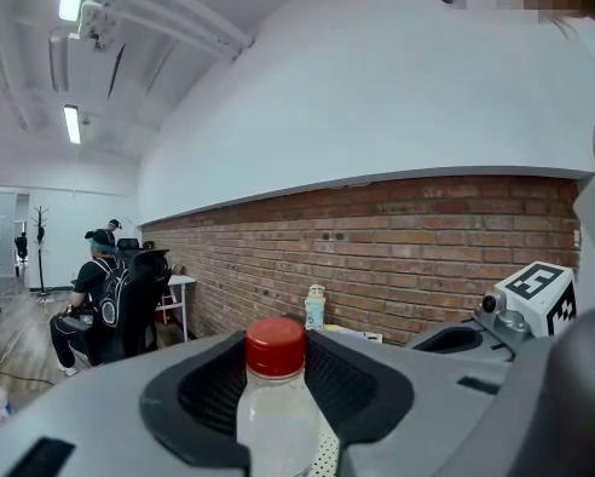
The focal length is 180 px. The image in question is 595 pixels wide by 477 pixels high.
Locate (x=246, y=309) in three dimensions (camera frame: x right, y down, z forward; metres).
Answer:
(-0.359, 0.510, 1.219)

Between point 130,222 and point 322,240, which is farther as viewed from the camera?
point 130,222

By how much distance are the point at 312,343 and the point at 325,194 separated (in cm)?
87.2

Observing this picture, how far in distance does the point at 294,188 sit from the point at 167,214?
71.76 inches

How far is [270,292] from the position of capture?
3.610ft

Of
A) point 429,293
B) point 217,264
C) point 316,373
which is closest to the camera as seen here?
point 316,373

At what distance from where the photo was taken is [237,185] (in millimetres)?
1095

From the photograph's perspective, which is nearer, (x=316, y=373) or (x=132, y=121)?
(x=316, y=373)

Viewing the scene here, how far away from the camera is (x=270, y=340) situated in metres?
0.096

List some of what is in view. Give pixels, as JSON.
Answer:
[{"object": "red-capped bottle", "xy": [277, 413]}]

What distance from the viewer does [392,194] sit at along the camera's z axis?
74.4 cm

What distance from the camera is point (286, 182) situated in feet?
2.909

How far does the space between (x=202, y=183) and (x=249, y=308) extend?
1077 millimetres

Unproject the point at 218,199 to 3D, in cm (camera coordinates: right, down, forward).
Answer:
(-56.1, -28.7, 121.6)

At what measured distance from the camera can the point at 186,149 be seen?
1.615m

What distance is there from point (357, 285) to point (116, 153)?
5.339 m

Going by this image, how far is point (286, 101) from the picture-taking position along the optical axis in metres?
0.897

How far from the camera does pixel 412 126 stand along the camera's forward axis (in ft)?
1.896
